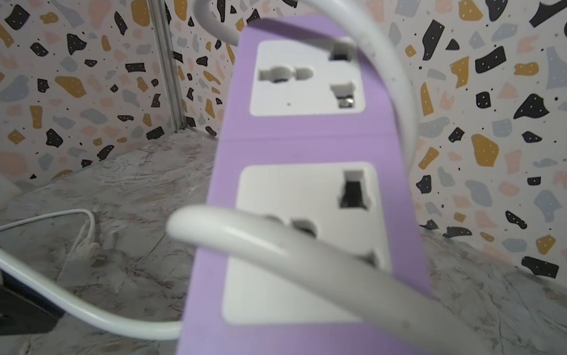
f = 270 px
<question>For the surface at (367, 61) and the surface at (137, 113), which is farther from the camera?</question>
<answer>surface at (137, 113)</answer>
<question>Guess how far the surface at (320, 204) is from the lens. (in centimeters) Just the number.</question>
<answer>6.3</answer>
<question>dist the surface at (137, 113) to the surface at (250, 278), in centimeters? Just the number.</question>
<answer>93.0</answer>
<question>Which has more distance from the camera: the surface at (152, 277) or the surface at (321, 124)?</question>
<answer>surface at (152, 277)</answer>
